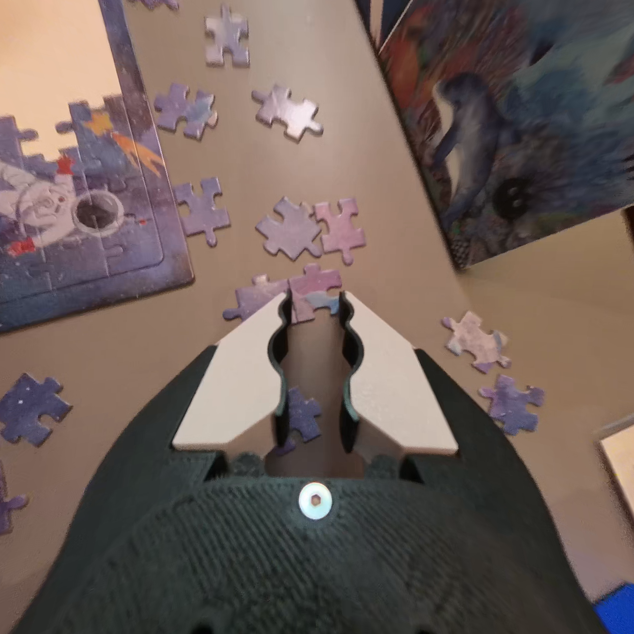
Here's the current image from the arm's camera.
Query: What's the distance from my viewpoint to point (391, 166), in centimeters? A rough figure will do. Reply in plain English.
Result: It's about 17 cm away.
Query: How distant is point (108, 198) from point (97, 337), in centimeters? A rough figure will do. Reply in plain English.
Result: 8 cm or so.
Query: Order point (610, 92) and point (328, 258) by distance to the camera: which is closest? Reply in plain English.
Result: That would be point (610, 92).
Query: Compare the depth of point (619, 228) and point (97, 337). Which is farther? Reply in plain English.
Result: That would be point (619, 228).
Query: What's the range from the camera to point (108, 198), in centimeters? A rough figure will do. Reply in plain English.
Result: Looks like 16 cm.
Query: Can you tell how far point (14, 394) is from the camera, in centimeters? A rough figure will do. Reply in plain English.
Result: It's roughly 14 cm from the lens.
